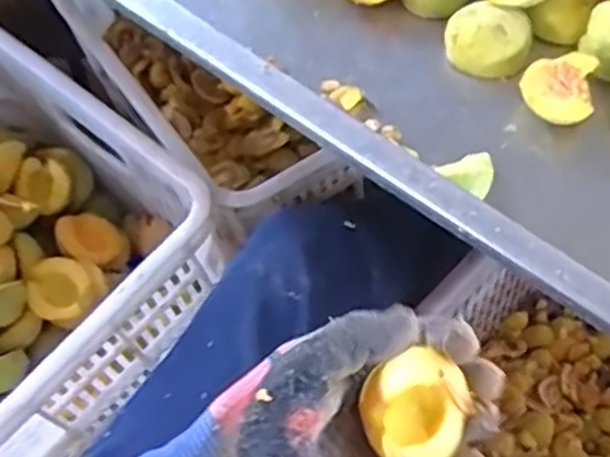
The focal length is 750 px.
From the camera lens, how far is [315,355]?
0.300 m

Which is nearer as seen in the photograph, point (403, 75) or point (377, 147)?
point (377, 147)

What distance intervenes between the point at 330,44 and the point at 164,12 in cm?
12.1

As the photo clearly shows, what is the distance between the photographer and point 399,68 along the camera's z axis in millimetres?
556

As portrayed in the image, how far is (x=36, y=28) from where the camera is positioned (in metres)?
1.210

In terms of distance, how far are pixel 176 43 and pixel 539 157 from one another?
250mm

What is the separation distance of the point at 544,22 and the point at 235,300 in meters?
0.296

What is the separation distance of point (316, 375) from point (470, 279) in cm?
33.9

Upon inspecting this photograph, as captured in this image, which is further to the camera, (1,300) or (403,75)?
(1,300)

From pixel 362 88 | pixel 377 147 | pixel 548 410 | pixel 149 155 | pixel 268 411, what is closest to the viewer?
pixel 268 411

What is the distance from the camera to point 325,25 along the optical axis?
58.8 cm

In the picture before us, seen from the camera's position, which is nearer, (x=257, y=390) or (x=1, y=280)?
(x=257, y=390)

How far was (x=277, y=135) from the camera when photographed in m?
0.729

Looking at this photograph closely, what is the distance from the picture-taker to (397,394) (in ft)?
1.056

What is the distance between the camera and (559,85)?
0.498 meters

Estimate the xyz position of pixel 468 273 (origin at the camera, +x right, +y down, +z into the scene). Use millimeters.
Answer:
(135, 37, 605)

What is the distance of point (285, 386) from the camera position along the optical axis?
295mm

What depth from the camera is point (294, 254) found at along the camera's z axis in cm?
48.3

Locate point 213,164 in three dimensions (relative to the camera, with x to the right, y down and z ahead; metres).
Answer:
(-0.084, -0.059, 0.752)

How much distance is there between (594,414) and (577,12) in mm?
448

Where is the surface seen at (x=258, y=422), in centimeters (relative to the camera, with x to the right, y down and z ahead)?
(-1.8, 7.6, 29.2)

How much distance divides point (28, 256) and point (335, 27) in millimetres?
372

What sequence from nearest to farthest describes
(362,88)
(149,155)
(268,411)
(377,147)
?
(268,411) → (377,147) → (362,88) → (149,155)
